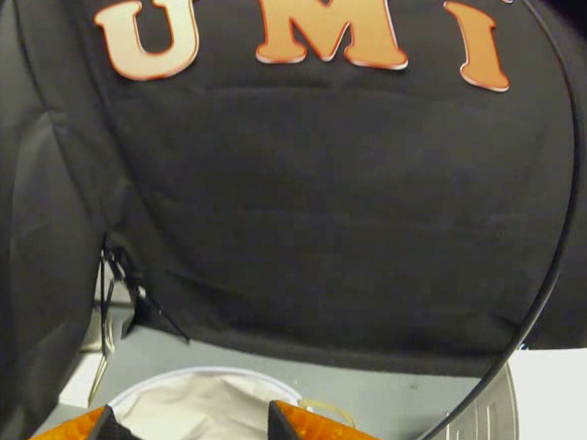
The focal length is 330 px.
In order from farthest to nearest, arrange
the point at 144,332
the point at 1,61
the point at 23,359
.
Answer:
the point at 144,332 → the point at 23,359 → the point at 1,61

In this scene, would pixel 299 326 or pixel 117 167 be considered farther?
pixel 299 326

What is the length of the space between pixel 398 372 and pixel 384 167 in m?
0.97

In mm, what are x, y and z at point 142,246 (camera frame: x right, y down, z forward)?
(-518, 98, 1017)

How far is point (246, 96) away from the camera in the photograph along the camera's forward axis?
2.495ft

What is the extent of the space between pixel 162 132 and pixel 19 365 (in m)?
1.10

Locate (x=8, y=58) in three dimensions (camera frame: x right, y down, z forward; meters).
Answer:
(-0.808, -0.658, 0.602)

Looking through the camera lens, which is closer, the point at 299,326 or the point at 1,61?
the point at 1,61

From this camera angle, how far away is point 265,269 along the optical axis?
3.350 ft

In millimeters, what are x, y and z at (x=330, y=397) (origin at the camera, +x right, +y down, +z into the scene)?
(201, 754, 1084)

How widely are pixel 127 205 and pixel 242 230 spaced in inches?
16.01

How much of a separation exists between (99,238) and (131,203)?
21.4 centimetres

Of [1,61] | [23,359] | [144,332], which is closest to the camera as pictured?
[1,61]

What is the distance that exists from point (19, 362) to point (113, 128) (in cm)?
104.5

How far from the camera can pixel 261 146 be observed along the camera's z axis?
826 mm

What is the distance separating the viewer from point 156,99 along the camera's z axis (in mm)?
776

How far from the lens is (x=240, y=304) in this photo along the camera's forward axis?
1.11 m

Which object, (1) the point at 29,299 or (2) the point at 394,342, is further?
(2) the point at 394,342

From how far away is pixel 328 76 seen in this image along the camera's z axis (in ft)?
2.38

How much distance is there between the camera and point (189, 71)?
73.7cm

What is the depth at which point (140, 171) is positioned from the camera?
0.89 meters

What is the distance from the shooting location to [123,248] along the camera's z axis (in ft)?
3.28

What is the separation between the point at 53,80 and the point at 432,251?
1.30 metres
